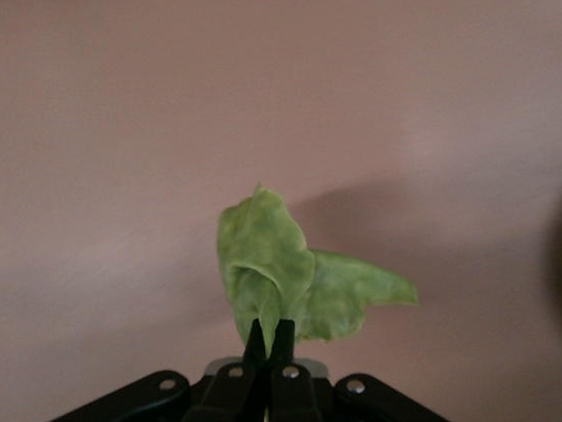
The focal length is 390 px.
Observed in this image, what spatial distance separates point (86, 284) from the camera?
0.296 m

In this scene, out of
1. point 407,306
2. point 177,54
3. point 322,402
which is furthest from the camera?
point 177,54

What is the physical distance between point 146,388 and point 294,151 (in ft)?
0.694

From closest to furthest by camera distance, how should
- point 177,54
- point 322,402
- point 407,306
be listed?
point 322,402 → point 407,306 → point 177,54

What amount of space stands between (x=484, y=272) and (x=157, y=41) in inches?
12.00

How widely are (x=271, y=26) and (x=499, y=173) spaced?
0.680 ft

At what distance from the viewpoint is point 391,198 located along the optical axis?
0.945ft

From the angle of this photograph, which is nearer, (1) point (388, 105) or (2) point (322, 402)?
(2) point (322, 402)

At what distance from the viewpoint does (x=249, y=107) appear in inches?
11.80

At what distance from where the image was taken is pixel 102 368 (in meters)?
0.289

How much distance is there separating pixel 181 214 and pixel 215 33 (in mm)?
143

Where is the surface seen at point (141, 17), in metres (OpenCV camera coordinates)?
(-0.111, -0.153, 0.311)

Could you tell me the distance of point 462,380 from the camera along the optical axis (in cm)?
27.5

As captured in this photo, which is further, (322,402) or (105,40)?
(105,40)

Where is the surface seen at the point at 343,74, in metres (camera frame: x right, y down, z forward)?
(0.048, -0.105, 0.297)

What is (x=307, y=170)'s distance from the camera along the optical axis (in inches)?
11.55

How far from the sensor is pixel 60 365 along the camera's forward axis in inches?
11.47

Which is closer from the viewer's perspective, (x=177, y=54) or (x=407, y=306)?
(x=407, y=306)

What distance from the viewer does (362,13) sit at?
300 millimetres

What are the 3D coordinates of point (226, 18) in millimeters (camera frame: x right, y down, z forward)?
(-42, -151, 306)

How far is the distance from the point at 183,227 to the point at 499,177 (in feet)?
0.784

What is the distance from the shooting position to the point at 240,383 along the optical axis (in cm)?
11.5

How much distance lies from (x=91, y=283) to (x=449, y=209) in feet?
0.889
